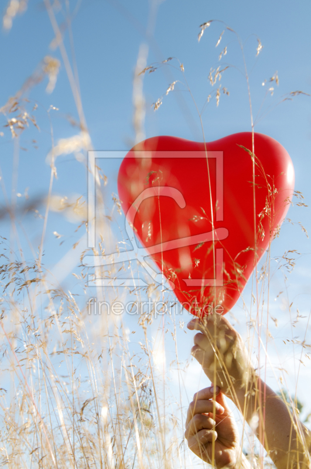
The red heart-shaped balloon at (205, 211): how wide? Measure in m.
0.260 m
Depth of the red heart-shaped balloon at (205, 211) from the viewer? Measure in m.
0.711 m
